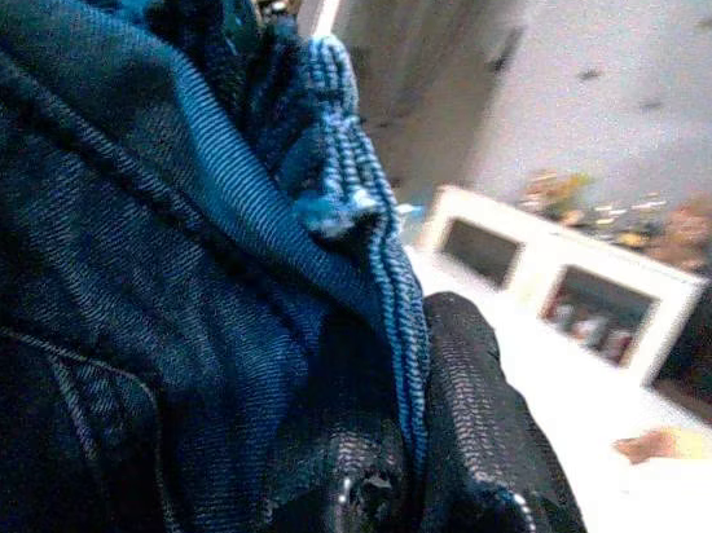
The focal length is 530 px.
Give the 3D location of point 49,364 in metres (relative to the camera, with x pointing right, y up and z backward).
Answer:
(-0.053, -0.017, -0.087)

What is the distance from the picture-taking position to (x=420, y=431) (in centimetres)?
6.3

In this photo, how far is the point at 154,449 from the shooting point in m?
0.09

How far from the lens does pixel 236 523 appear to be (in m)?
0.09

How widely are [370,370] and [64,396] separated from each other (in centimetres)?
5.8

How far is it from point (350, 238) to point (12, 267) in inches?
2.20

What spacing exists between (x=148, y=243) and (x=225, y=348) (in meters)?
0.02

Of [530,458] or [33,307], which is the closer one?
[530,458]

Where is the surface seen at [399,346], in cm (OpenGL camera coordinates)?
(0.5, -1.0, -6.5)

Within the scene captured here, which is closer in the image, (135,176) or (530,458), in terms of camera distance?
(530,458)

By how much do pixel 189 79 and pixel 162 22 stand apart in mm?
11

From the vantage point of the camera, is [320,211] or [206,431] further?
[206,431]

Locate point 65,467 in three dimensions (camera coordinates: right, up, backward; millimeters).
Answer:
(-51, -35, -89)

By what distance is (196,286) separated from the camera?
9.0 centimetres

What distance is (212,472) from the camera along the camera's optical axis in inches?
3.59

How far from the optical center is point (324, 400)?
0.202 feet

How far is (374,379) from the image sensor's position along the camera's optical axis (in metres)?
0.07

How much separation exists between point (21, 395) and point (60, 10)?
0.203 feet

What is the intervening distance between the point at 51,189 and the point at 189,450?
0.164ft

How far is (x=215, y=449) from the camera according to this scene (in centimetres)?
9.2

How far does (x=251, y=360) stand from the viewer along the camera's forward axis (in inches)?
3.59
